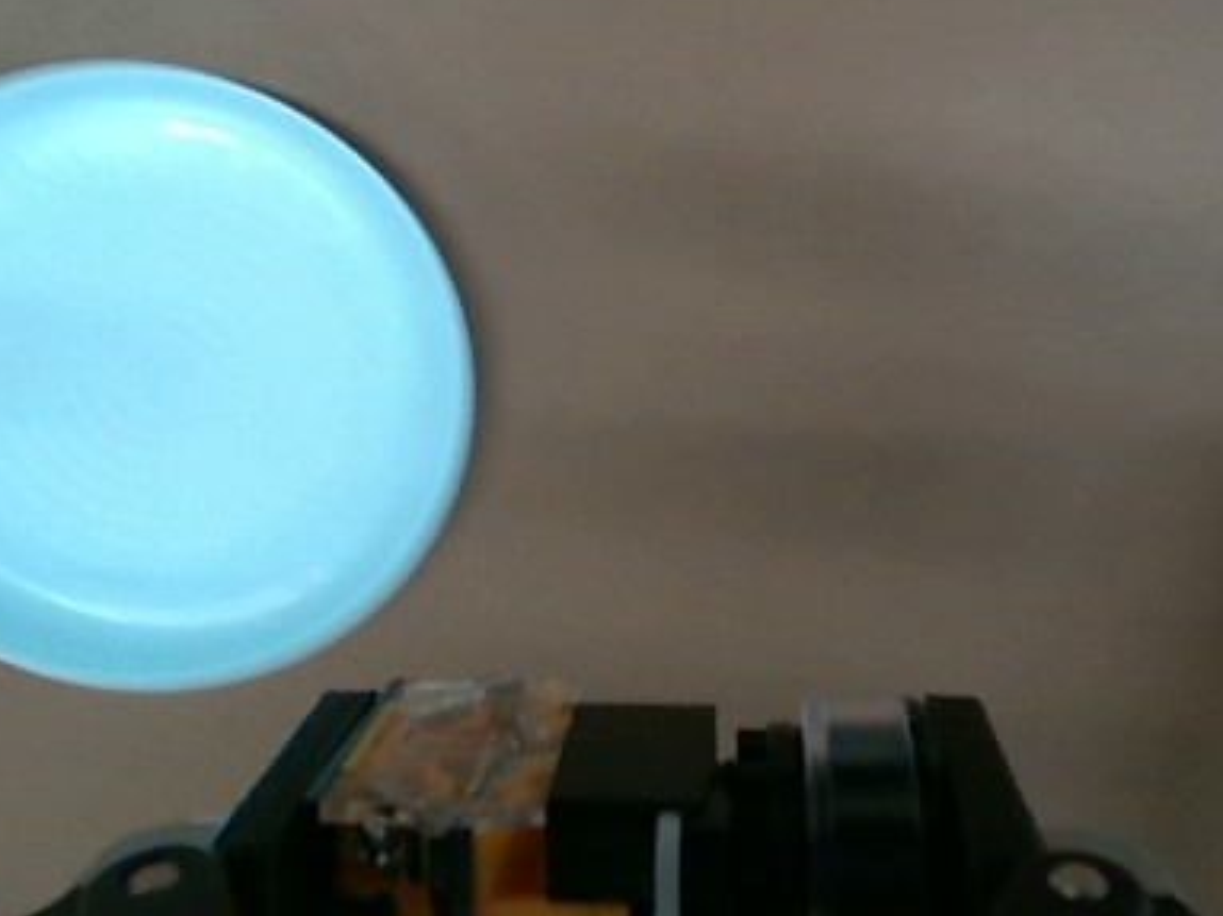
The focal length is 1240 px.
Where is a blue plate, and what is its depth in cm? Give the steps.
Location: (129, 371)
Endpoints: (129, 65), (129, 687)
Span in pixels = 687 - 65 = 622 px
Physical span ≈ 18.6 cm
Depth = focal length * physical span / span in pixels = 1240 * 18.6 / 622 = 37.1 cm
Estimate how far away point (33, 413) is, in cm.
36.4
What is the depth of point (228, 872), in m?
0.115
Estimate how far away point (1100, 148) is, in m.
0.413
